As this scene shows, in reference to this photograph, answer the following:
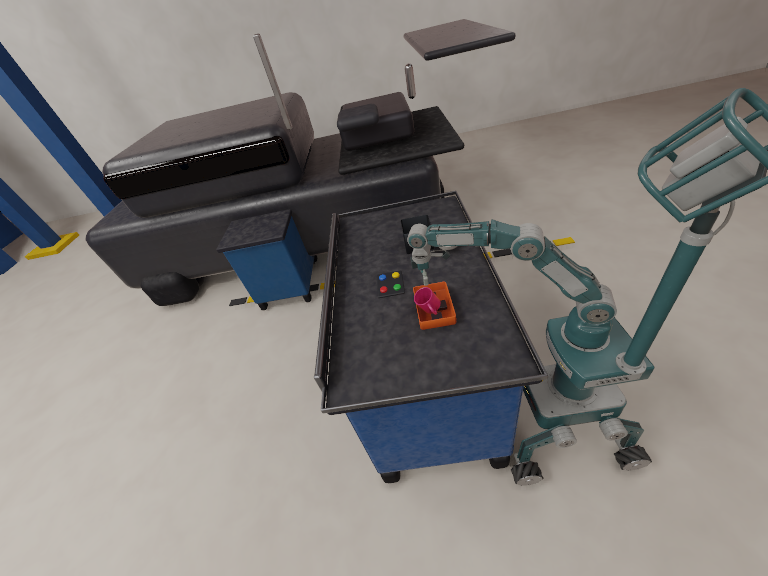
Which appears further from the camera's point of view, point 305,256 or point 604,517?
point 305,256

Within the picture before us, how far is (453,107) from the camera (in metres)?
5.133

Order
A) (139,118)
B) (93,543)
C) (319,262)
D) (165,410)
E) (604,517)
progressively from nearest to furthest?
(604,517), (93,543), (165,410), (319,262), (139,118)

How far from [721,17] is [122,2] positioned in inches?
309.43

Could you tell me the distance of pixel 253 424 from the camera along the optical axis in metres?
2.235

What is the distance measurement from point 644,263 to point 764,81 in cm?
468.9

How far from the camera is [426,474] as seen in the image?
181.5cm

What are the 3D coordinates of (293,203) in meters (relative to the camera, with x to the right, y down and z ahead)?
(-0.758, -0.708, 2.804)

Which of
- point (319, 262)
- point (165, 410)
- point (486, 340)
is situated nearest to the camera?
point (486, 340)

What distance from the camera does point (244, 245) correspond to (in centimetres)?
255.1

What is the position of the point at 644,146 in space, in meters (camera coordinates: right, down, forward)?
(3.088, -1.677, 3.969)

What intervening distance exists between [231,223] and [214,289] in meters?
0.965

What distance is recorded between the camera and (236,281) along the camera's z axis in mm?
3501

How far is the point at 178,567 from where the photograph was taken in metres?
1.714

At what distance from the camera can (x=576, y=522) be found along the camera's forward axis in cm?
154.8

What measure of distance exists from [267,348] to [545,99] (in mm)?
5386

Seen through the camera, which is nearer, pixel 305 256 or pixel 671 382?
pixel 671 382

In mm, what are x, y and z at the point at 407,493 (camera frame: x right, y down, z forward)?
(124, 1084, 1765)

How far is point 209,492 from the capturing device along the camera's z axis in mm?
1962

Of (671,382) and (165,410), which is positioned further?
(165,410)

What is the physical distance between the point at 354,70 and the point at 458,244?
184.62 inches

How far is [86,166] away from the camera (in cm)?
371.8

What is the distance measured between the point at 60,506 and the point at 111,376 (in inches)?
39.66
